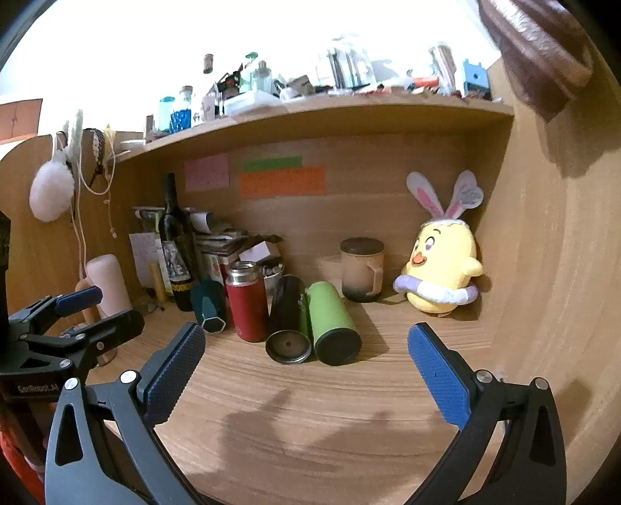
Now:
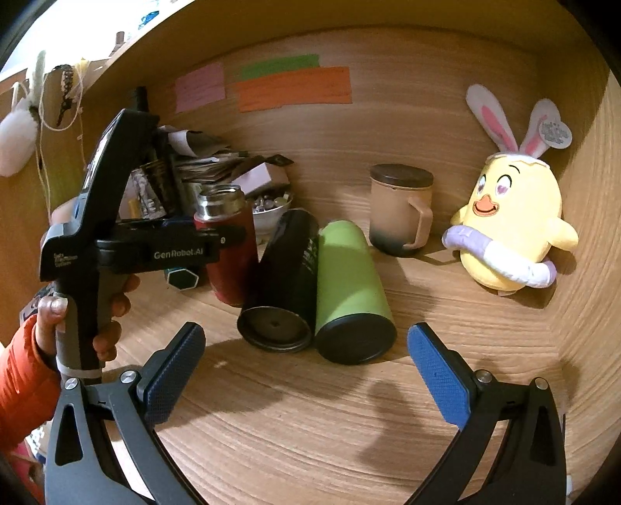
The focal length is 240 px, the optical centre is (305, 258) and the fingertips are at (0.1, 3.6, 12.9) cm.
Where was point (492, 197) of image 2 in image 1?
[422, 253]
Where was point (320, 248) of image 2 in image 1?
[308, 299]
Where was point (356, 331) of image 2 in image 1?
[341, 339]
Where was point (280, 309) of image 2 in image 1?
[291, 331]
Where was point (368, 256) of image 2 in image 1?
[341, 301]
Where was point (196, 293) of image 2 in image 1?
[223, 334]
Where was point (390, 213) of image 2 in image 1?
[355, 272]
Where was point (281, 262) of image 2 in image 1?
[287, 308]
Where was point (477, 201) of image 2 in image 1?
[414, 257]
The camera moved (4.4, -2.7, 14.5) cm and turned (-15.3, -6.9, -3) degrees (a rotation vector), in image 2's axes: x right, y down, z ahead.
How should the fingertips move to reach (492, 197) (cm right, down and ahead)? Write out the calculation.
Same point in image 1: (422, 253)
Lens distortion: too large to triangulate
Depth by eye ~ 20.9 cm
Right of the camera ~ 21.8 cm
Down from the camera ~ -7.1 cm
From the fingertips = (right, down, depth) - fingertips = (21.8, -7.1, 20.9) - (0.1, 3.6, 12.9) = (21.7, -10.7, 8.0) cm
Between the fingers? no
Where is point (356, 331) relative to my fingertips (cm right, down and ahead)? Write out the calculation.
Same point in image 1: (341, 339)
Lens distortion: small
Without the rotation = (341, 339) rotated by (15.3, 6.9, 3) degrees = (366, 276)
Parallax in y = 276 - 331 = -55 px
Pixels from centre = 276 - 258 = 18 px
Depth = (focal length * move down - pixels from centre * move ahead) / parallax = (240 * (-2.7) - 18 * 14.5) / (-55) = (-648 - 261) / (-55) = -909 / (-55) = 16.5 cm
Right of the camera ~ 3.7 cm
Down from the camera ~ 5.3 cm
From the fingertips = (right, down, depth) - fingertips = (3.7, 5.3, 16.5) - (0.1, 3.6, 12.9) = (3.6, 1.7, 3.6) cm
Between the fingers? no
